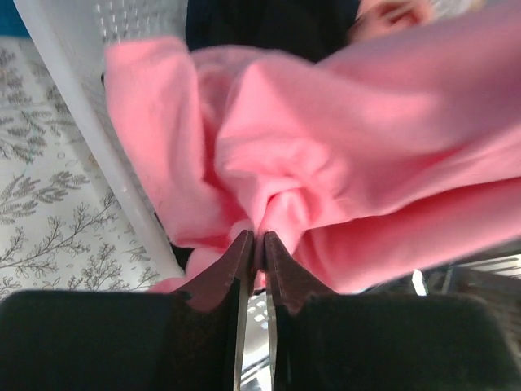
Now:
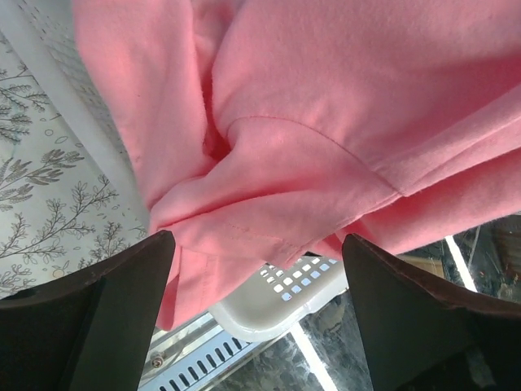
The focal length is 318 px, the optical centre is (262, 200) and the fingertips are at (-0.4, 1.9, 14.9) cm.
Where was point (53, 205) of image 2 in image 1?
[53, 223]
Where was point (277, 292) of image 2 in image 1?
[257, 321]
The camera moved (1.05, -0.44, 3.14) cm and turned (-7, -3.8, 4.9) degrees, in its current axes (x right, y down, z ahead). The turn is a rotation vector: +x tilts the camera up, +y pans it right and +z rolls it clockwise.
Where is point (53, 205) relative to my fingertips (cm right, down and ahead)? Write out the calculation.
In image 1: (53, 223)
Lens distortion: small
Corrected for the turn = (53, 223) rotated by (7, 3.8, -4.9) degrees = (84, 200)
Disparity in x = 84 - 53 = 31 px
Pixels from centre = 84 - 262 = -178 px
Depth = (focal length · move right - pixels from centre · move ahead) / disparity = (318 · 1.05 - (-178) · 3.14) / 31 = (333.9 - (-558.92)) / 31 = 892.82 / 31 = 28.8 cm
Right of the camera ≈ -19.2 cm
Down from the camera ≈ 0.5 cm
Offset = (right, down, depth) - fingertips = (-19.2, 0.5, 28.8) - (-0.4, 1.9, 14.9) = (-18.8, -1.4, 13.9) cm
Would the fingertips close on that exact spot? no
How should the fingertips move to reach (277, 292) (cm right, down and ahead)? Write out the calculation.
In image 1: (257, 321)
Lens distortion: small
Corrected for the turn = (257, 321) rotated by (7, 3.8, -4.9) degrees = (286, 278)
Disparity in y = 278 - 292 = -14 px
Pixels from centre = 278 - 200 = 78 px
Depth = (focal length · move down - pixels from centre · move ahead) / disparity = (318 · (-0.44) - 78 · 3.14) / (-14) = (-139.92 - 244.92) / (-14) = -384.84 / (-14) = 27.5 cm
Right of the camera = (x - centre x) · depth / focal length = (277 - 262) · 27.5 / 318 = 1.3 cm
Down from the camera = (y - centre y) · depth / focal length = (292 - 200) · 27.5 / 318 = 8.0 cm
Offset = (right, down, depth) - fingertips = (1.3, 8.0, 27.5) - (-0.4, 1.9, 14.9) = (1.7, 6.1, 12.6) cm
Would the fingertips close on that exact spot? no
